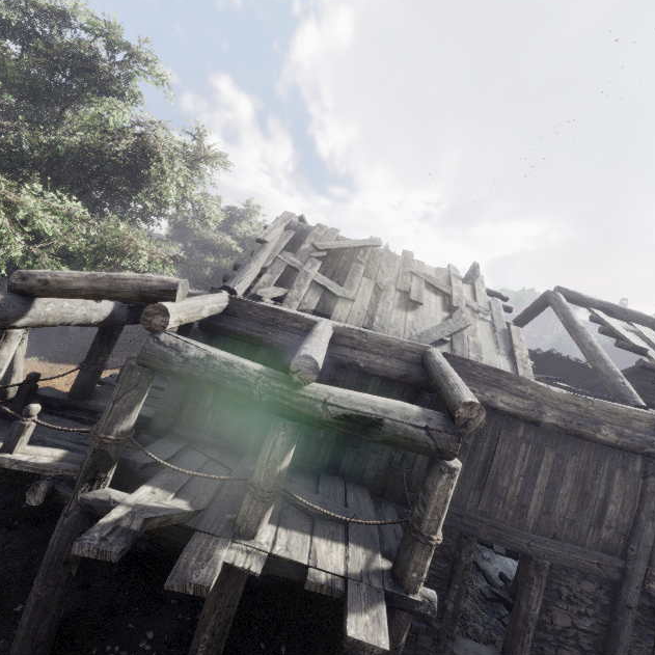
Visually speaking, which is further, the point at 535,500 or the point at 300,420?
the point at 535,500

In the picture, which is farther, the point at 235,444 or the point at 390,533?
the point at 235,444

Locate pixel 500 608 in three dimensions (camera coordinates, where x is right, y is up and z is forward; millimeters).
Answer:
(5007, -8123, 9585)

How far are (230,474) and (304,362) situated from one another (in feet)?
9.25

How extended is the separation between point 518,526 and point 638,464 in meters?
2.69

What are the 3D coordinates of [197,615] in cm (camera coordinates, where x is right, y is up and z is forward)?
(-228, -506, 587)

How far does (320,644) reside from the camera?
5.71 metres

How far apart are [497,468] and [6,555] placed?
9664 millimetres

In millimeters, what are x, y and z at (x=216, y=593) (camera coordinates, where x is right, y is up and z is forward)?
(-1503, -3596, 4510)

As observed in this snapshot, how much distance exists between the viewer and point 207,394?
684cm

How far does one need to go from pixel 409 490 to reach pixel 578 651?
445 cm

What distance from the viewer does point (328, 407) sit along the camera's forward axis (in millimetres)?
4459

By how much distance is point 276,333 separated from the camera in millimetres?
6743

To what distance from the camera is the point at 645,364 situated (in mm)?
8207

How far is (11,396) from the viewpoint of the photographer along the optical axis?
12.0 meters

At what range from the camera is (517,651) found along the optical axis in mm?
6490

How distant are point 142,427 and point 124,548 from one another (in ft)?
11.3

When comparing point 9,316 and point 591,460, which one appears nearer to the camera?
point 9,316

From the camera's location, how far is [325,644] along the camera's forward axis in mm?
5705

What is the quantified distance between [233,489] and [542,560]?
241 inches

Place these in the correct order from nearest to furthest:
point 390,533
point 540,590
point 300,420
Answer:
point 300,420 < point 390,533 < point 540,590

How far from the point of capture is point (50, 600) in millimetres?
4501

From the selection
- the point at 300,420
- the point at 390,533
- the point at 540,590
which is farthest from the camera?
the point at 540,590
